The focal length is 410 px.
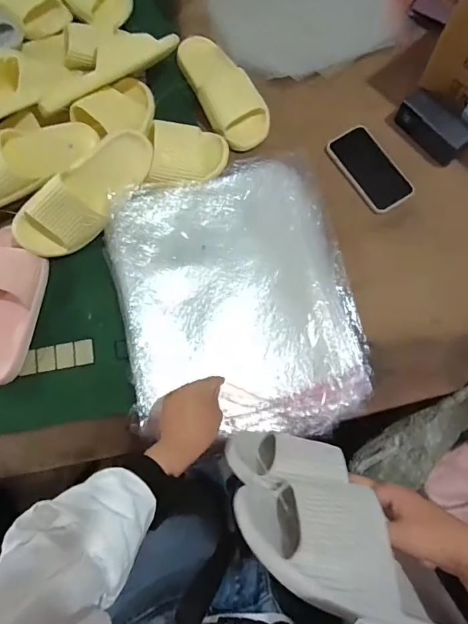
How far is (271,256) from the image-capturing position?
648mm

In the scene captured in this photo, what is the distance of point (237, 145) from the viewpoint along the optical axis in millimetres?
711

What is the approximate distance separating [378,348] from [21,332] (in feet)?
1.872

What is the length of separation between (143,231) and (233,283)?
0.528 ft

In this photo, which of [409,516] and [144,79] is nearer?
[409,516]

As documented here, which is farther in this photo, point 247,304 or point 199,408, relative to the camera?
point 247,304

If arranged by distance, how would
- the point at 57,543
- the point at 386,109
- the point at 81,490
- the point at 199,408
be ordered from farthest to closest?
the point at 386,109 > the point at 199,408 > the point at 81,490 > the point at 57,543

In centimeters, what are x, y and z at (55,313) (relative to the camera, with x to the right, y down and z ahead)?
(-28.7, 0.2, 66.0)

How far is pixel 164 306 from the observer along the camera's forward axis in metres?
0.615

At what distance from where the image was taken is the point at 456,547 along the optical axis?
14.51 inches

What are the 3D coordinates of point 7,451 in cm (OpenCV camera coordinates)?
(-33.9, 20.8, 61.1)

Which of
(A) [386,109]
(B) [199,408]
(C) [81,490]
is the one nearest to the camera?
(C) [81,490]

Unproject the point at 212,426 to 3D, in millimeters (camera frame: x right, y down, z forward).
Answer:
(-26, 135, 483)

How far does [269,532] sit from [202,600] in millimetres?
77

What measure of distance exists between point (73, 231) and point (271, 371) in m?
0.384

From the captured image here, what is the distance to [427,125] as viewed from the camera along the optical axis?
678 mm

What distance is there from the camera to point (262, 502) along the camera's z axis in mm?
399

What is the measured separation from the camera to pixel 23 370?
638 millimetres

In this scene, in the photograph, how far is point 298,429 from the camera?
2.036 feet

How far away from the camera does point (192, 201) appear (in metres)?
0.660

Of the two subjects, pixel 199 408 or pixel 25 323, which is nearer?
pixel 199 408

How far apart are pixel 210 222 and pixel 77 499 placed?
441 millimetres

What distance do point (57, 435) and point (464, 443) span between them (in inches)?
27.61
